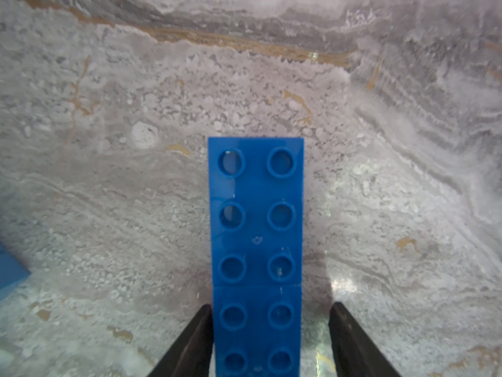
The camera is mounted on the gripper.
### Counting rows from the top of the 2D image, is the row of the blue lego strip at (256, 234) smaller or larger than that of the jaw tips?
smaller

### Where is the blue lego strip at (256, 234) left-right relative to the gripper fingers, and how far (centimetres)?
left 0.6 cm

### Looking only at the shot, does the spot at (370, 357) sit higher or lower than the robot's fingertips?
lower

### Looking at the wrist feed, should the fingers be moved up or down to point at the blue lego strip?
up

